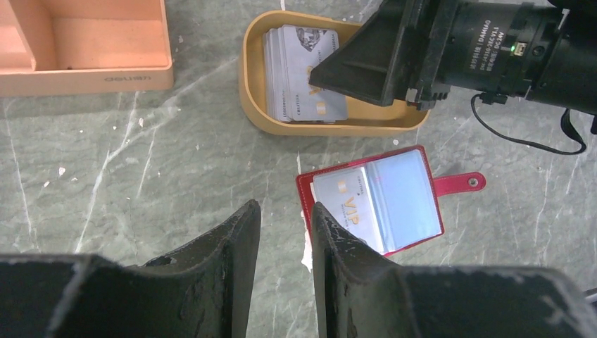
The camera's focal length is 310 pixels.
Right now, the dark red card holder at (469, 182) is 10.6 inches from the gripper tips.
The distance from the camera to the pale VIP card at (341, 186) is 11.8 inches.
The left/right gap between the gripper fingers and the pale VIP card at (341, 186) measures 1.9 inches to the right.
